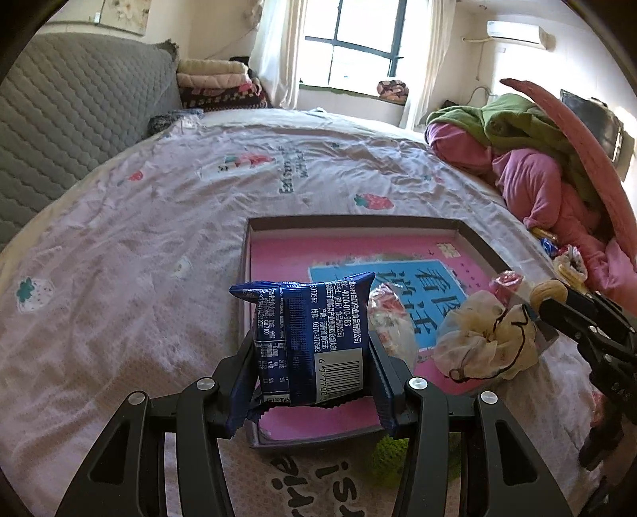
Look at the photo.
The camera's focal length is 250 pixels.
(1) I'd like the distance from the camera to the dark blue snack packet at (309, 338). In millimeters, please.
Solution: about 96 mm
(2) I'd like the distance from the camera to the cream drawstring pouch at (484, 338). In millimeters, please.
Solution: about 144 mm
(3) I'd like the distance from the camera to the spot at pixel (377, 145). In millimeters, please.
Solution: about 698 mm
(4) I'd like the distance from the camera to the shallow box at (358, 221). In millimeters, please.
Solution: about 292 mm
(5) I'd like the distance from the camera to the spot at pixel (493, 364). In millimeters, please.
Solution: about 123 mm
